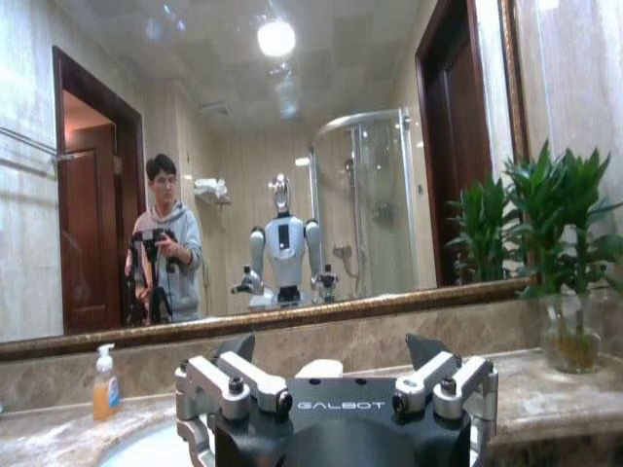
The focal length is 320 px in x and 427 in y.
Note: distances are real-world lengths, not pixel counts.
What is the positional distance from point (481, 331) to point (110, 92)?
2.354 meters

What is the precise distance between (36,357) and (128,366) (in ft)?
0.916

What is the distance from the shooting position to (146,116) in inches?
94.36

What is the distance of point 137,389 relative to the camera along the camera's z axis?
842 mm

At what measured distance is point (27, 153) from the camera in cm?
135.9

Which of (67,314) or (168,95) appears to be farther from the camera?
(168,95)

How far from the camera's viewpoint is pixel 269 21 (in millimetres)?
2072

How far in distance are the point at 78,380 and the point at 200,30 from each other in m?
1.766

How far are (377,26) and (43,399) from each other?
2.322 m

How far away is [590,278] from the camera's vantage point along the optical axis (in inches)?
24.66

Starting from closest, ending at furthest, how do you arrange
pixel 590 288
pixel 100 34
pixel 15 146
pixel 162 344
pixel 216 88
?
pixel 590 288
pixel 162 344
pixel 15 146
pixel 100 34
pixel 216 88

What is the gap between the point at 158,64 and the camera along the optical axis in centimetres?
226.8

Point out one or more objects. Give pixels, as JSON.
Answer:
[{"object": "towel", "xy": [319, 370]}]

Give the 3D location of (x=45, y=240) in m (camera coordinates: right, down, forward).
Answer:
(-1.233, 0.008, 1.425)

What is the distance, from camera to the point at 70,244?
157.8cm

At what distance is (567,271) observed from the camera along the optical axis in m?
0.647

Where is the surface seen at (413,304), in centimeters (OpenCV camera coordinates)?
(22.9, 11.6, 74.9)

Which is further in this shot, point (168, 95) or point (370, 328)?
point (168, 95)
